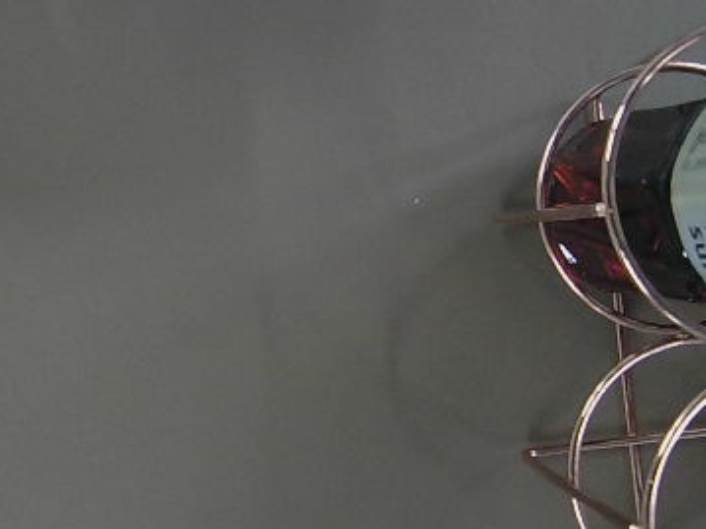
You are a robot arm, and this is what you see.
How far into the scene is the point at column 472, row 177, counting from the camera in millimetres?
349 millimetres
What's the range from the camera to the point at column 248, row 225 in millimetres?
341 millimetres
Say the depth of the basket seen at column 703, row 514. I need it in millimetres.
360 millimetres
